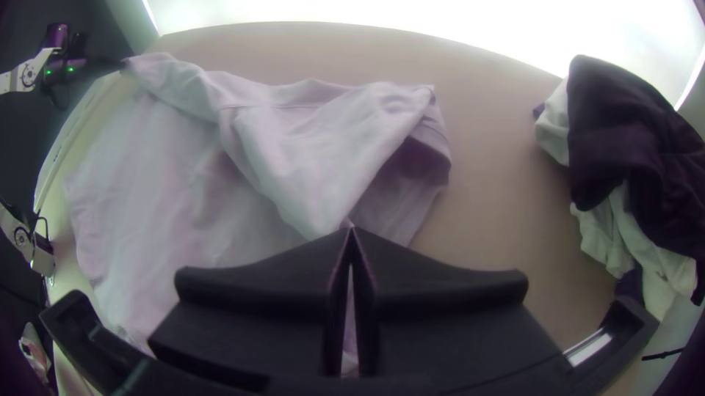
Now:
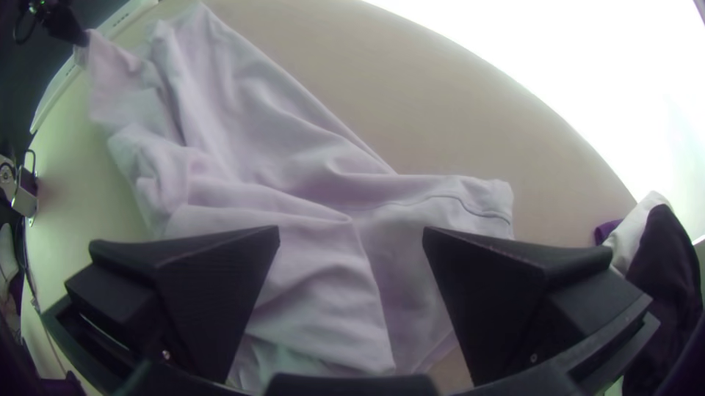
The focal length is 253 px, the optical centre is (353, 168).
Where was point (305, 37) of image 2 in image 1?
[248, 59]
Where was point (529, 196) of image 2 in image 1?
[448, 103]
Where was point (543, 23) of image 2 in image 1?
out of view
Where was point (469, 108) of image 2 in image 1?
[379, 63]
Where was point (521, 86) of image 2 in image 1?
[424, 36]
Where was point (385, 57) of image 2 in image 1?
[308, 53]
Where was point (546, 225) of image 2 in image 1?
[472, 118]
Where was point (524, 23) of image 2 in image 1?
out of view
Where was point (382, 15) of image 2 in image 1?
[302, 27]
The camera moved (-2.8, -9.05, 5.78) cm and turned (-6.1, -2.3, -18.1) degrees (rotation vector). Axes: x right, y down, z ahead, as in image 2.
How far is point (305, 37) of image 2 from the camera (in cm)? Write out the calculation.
Same point in image 1: (248, 59)
Lens distortion: too large to triangulate
Depth: about 28.1 cm
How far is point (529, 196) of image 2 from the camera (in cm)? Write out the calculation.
Same point in image 1: (448, 103)
Lens distortion: too large to triangulate
Depth: about 19.8 cm
